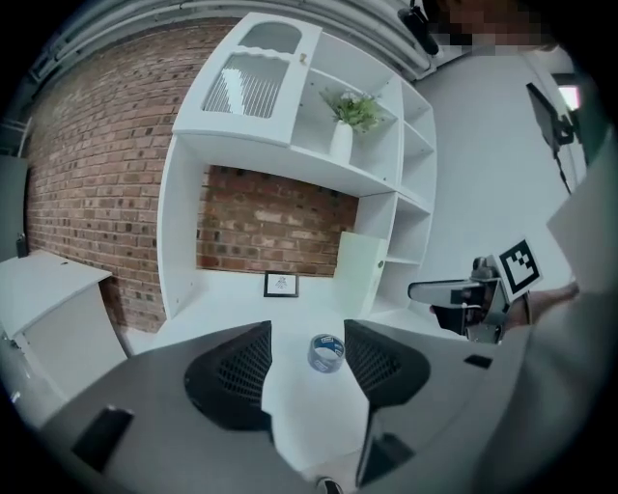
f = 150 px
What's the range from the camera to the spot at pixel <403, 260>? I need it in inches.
22.8 inches.
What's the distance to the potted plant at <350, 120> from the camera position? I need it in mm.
397 millimeters.
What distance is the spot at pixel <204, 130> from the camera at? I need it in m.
0.244 meters.
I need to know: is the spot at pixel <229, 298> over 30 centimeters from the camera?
Yep.
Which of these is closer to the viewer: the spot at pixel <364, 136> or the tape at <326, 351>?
The tape at <326, 351>.
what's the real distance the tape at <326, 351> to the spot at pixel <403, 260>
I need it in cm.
49.1 centimeters.
